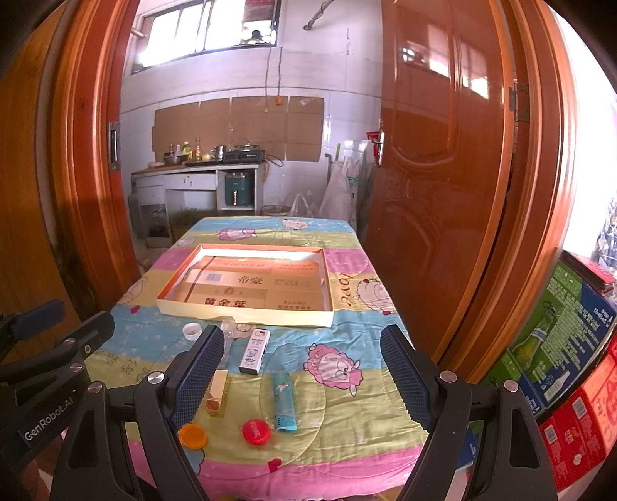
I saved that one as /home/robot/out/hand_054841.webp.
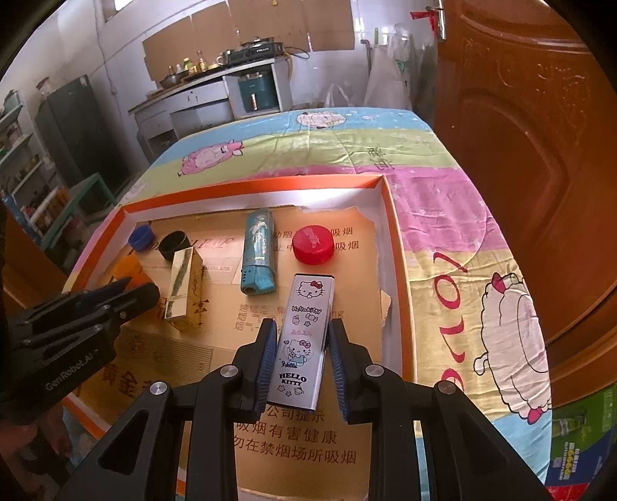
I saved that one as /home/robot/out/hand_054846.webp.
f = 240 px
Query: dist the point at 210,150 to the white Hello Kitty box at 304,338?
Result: approx. 37.5 centimetres
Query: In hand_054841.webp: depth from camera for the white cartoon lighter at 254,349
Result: approx. 31.0 centimetres
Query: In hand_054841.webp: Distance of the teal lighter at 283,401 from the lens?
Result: approx. 24.3 centimetres
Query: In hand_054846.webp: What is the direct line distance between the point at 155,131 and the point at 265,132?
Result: approx. 172.3 centimetres
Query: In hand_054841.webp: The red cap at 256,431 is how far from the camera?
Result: approx. 20.3 centimetres
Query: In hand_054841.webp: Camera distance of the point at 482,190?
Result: approx. 44.0 centimetres
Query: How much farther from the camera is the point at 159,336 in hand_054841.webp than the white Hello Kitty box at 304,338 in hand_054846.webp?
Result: 19.7 centimetres
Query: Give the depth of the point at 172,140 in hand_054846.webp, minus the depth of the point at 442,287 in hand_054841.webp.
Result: 88.3 centimetres
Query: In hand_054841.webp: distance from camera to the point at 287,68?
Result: approx. 172.0 centimetres
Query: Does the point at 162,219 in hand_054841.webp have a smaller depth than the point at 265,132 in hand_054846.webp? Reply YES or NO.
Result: NO
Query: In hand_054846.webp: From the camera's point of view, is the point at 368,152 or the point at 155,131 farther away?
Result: the point at 155,131
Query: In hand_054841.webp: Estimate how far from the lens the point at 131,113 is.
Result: approx. 176.2 centimetres
